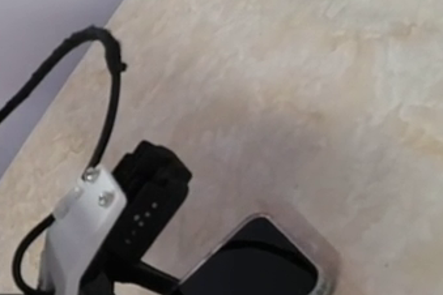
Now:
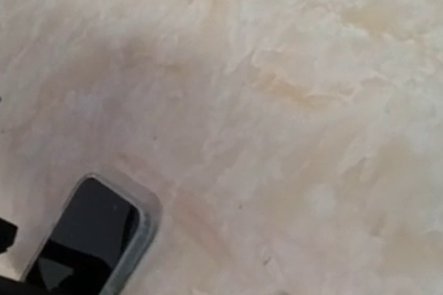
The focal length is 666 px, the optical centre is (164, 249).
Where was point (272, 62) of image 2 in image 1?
[421, 117]
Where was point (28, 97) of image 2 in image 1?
[162, 134]
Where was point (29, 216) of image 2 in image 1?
[160, 257]
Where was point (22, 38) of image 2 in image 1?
[156, 73]
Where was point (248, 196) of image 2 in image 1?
[395, 255]
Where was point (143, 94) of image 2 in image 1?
[284, 140]
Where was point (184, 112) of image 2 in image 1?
[328, 163]
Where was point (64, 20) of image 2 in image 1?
[200, 57]
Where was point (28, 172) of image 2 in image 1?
hidden
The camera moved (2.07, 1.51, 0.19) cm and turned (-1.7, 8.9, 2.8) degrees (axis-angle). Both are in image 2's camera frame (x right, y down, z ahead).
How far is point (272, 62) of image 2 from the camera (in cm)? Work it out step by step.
Same point in image 1: (421, 117)
Lens distortion: too large to triangulate
Depth by eye ≈ 35.1 cm
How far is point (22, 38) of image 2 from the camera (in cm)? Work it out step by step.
Same point in image 1: (156, 73)
Lens distortion: too large to triangulate
Depth by eye ≈ 57.2 cm
